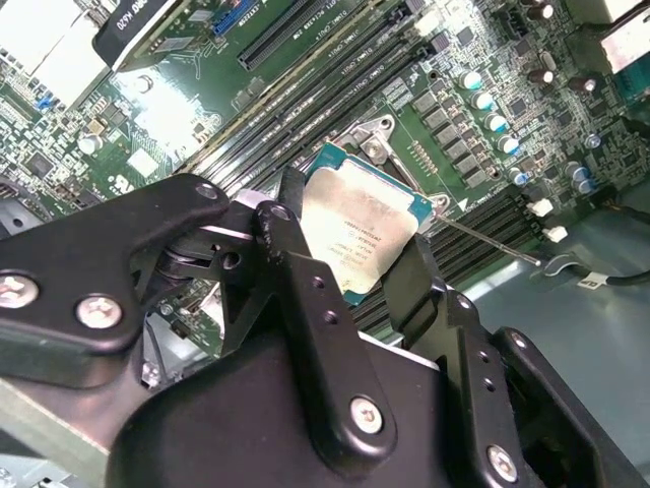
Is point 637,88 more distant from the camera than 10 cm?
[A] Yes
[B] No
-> A
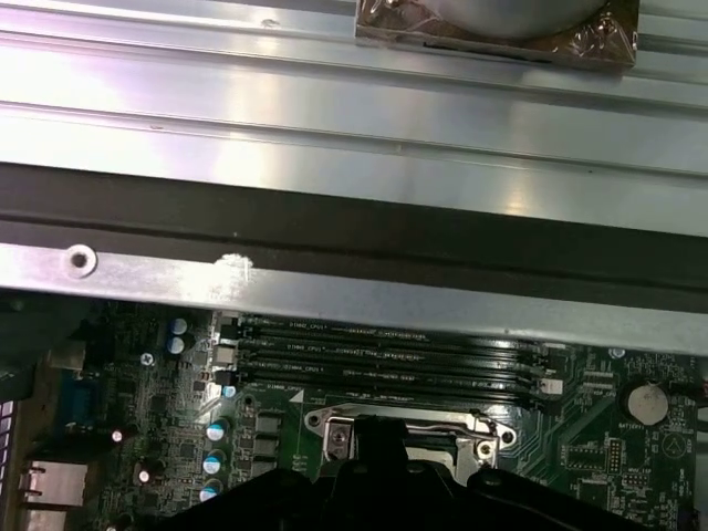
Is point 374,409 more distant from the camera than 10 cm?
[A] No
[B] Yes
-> B
